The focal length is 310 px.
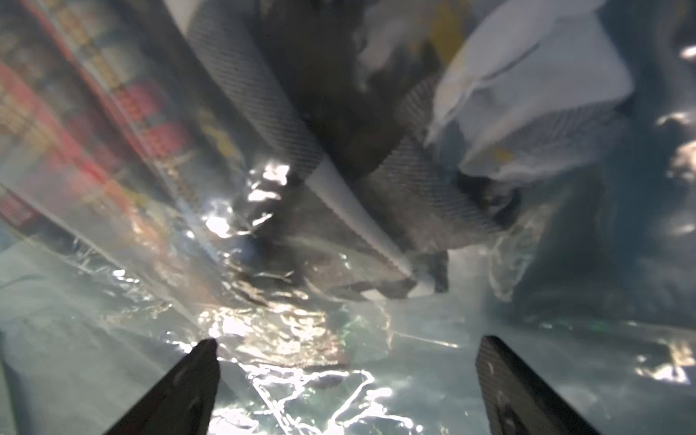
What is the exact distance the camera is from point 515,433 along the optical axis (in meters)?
0.086

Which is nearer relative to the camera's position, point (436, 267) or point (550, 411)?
point (550, 411)

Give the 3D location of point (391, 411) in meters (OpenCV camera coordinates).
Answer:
(0.019, 0.079, 0.139)

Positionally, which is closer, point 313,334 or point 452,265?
point 452,265

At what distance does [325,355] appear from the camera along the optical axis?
0.443 ft

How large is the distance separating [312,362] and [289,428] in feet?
0.149

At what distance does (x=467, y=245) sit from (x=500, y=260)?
10mm

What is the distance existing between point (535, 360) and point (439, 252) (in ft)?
0.162

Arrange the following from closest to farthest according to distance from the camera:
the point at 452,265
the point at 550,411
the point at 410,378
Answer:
the point at 550,411, the point at 452,265, the point at 410,378

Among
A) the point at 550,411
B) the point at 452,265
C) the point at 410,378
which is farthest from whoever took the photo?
the point at 410,378

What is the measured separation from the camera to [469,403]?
0.408 ft

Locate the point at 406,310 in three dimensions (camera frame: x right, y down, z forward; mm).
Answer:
(21, 31, 112)

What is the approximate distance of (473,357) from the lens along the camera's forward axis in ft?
0.375

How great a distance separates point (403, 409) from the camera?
0.137 meters

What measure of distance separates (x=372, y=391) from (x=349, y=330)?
0.033 m

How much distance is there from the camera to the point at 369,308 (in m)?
0.117

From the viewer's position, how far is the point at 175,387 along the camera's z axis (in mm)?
76

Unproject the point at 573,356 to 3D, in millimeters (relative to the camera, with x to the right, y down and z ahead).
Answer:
(71, 40, 101)

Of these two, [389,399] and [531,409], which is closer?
[531,409]

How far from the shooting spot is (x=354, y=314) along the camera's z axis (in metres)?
0.120

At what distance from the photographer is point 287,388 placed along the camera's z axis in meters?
0.148

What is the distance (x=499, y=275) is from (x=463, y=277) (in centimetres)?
1.1
